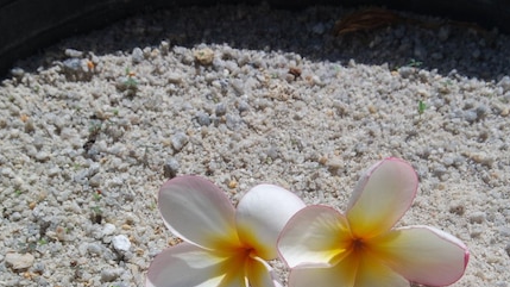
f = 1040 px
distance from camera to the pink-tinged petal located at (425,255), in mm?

About 400mm

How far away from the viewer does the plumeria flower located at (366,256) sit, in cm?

About 41.3cm

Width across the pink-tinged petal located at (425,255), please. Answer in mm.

About 22mm

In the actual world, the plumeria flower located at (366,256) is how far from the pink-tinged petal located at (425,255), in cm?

About 2.5cm

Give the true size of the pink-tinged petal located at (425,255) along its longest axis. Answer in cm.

About 3.8cm

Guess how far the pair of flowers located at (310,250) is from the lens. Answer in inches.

About 15.8in

